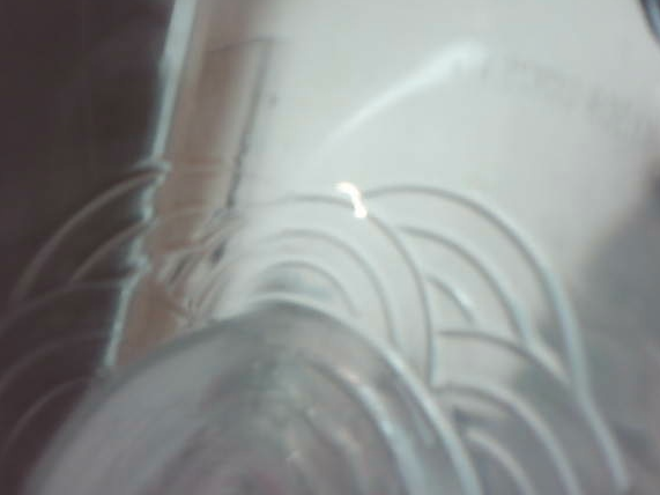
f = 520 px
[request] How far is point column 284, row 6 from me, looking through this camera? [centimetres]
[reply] 33.5 cm.
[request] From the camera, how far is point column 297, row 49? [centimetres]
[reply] 31.5 cm.
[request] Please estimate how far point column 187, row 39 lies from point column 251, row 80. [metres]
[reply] 0.116 m.
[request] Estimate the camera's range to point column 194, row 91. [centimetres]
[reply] 41.6 cm.
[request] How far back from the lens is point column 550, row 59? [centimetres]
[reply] 17.9 cm.
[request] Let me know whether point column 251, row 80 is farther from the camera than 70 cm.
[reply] No.
